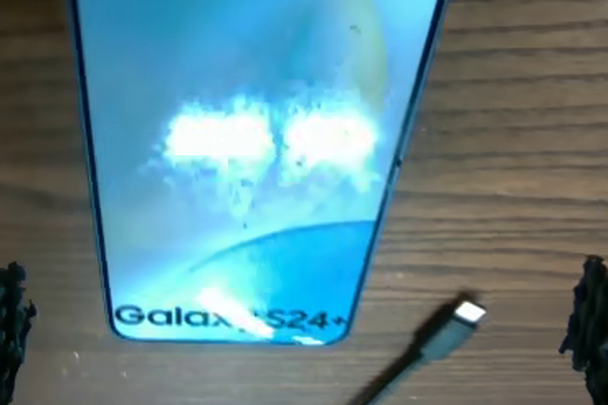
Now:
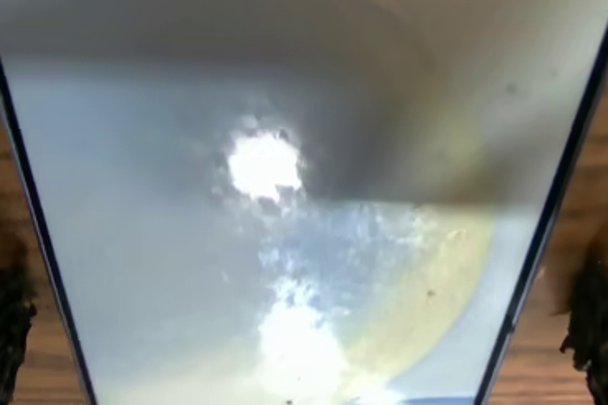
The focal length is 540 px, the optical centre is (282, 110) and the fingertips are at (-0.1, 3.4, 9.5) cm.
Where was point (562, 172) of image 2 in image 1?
[428, 46]
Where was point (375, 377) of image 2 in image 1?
[308, 203]
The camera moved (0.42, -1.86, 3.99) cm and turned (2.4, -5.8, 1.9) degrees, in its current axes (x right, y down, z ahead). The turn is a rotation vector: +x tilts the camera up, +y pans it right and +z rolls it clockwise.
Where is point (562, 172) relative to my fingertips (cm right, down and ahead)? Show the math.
In image 1: (428, 46)
Lens distortion: small
Corrected for the turn = (428, 46) rotated by (-2.4, 5.8, -1.9) degrees = (486, 61)
Disparity in y = 61 - 172 = -111 px
Pixels from centre = 61 - 110 = -49 px
Depth = (focal length × move down - pixels from centre × move ahead) / disparity = (540 × (-1.86) - (-49) × 3.99) / (-111) = (-1004.4 - (-195.51)) / (-111) = -808.89 / (-111) = 7.3 cm
Right of the camera = (x - centre x) × depth / focal length = (562 - 282) × 7.3 / 540 = 3.8 cm
Down from the camera = (y - centre y) × depth / focal length = (172 - 110) × 7.3 / 540 = 0.8 cm
From the fingertips = (right, down, depth) - fingertips = (3.8, 0.8, 7.3) - (-0.1, 3.4, 9.5) = (3.9, -2.6, -2.2) cm
If I closed now, would that point be between the fingertips? no
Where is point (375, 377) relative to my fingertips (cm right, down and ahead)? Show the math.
In image 1: (308, 203)
Lens distortion: small
Corrected for the turn = (308, 203) rotated by (-2.4, 5.8, -1.9) degrees = (367, 226)
Disparity in y = 226 - 377 = -151 px
Pixels from centre = 226 - 110 = 116 px
Depth = (focal length × move down - pixels from centre × move ahead) / disparity = (540 × (-1.86) - 116 × 3.99) / (-151) = (-1004.4 - 462.84) / (-151) = -1467.24 / (-151) = 9.7 cm
Right of the camera = (x - centre x) × depth / focal length = (375 - 282) × 9.7 / 540 = 1.7 cm
Down from the camera = (y - centre y) × depth / focal length = (377 - 110) × 9.7 / 540 = 4.8 cm
From the fingertips = (right, down, depth) - fingertips = (1.7, 4.8, 9.7) - (-0.1, 3.4, 9.5) = (1.8, 1.4, 0.2) cm
If I closed now, would that point be between the fingertips? maybe
